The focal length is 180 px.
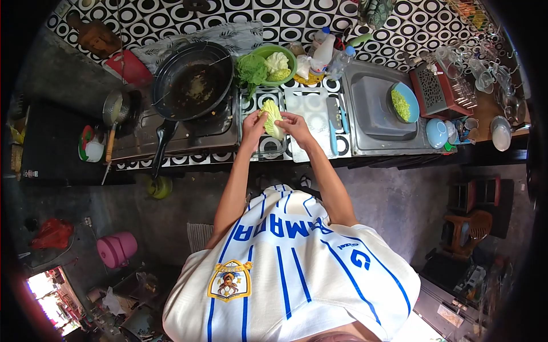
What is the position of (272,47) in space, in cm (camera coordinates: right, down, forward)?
(-0.2, -49.9, 62.0)

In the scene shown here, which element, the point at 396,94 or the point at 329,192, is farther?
the point at 396,94

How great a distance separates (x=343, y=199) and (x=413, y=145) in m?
0.692

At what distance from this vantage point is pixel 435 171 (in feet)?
5.343

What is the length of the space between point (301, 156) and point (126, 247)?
215.0cm

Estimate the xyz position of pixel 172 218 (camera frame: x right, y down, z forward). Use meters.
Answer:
(-0.958, 0.503, 1.428)

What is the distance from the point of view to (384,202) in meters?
1.582

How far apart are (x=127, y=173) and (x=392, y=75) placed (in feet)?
7.744

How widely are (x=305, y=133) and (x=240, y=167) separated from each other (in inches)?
8.68

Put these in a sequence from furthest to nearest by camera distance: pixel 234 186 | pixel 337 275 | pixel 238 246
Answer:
pixel 234 186 > pixel 238 246 > pixel 337 275

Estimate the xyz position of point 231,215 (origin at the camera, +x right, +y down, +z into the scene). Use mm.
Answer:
(-108, 130, 437)

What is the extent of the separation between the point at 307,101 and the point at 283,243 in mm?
613

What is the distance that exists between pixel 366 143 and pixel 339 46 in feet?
1.495

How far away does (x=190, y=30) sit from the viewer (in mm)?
473

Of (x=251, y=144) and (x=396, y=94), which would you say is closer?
(x=251, y=144)

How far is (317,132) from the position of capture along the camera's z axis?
28.19 inches

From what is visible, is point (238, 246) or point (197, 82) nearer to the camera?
point (238, 246)

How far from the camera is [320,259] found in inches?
8.98

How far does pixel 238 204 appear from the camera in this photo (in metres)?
0.469

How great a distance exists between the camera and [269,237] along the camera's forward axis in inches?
11.58

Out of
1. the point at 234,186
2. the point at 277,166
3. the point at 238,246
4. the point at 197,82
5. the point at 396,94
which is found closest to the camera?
the point at 238,246

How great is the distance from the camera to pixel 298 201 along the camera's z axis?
458 mm

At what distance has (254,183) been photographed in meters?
1.533
